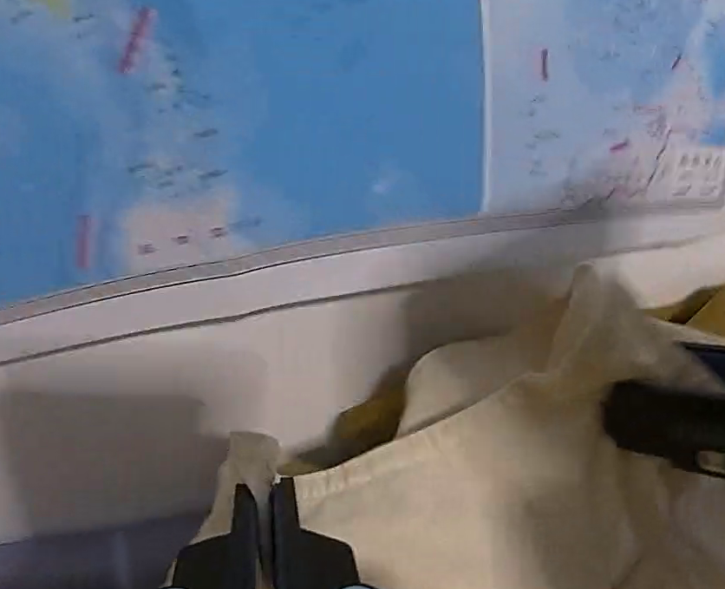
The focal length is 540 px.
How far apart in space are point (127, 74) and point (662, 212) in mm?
186

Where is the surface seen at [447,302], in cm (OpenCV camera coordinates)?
(2.8, 0.2, 17.3)

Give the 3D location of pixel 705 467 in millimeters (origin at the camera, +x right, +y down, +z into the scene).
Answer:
(101, 44, 125)

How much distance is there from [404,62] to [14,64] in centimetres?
9.2

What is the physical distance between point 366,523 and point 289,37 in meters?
0.125

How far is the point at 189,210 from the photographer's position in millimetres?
128

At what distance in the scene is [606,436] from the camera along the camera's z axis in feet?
0.520

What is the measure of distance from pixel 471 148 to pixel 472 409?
76mm

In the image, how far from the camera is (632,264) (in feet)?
0.632

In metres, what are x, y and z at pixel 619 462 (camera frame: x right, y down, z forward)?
(0.087, 0.051, 0.155)

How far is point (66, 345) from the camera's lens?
0.135 metres

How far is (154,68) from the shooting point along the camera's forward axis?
0.106 metres

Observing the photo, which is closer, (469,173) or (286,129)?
(286,129)

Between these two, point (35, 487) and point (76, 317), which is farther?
point (35, 487)

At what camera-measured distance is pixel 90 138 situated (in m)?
0.109

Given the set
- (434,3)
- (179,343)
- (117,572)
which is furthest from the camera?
(117,572)

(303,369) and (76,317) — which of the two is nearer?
(76,317)

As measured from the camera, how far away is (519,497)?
0.150 meters

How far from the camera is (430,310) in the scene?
17.2 cm

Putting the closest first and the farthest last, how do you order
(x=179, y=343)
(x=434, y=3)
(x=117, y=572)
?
(x=434, y=3) → (x=179, y=343) → (x=117, y=572)

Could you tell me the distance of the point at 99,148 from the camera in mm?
111

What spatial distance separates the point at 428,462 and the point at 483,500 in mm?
21

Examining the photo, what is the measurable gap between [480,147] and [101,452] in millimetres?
154
